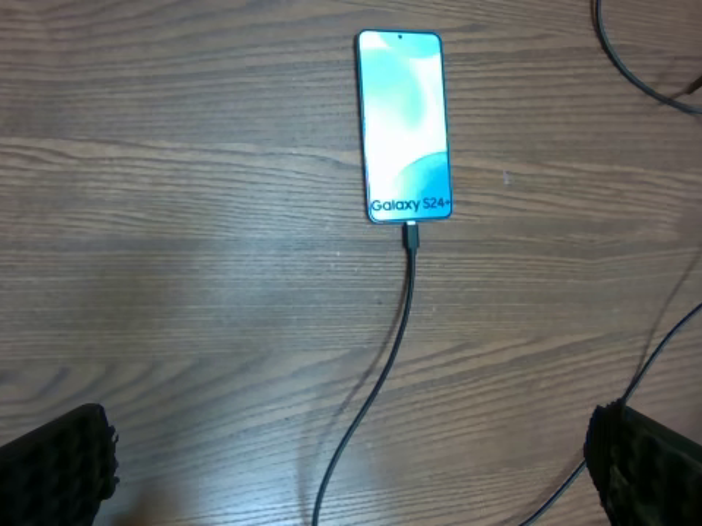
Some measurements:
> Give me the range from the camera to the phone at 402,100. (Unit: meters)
0.393 m
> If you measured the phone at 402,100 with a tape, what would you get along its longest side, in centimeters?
15.7 cm
